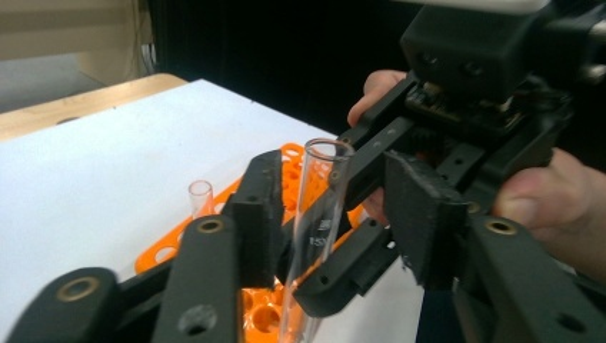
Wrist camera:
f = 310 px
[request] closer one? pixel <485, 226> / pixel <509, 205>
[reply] pixel <485, 226>
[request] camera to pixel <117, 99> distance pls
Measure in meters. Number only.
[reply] 0.536
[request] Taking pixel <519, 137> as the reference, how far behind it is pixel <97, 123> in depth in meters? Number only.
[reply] 0.317
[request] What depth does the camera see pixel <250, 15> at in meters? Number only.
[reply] 1.218
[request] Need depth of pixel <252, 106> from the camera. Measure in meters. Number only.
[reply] 0.568
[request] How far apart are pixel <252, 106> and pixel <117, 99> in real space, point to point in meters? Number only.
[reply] 0.231
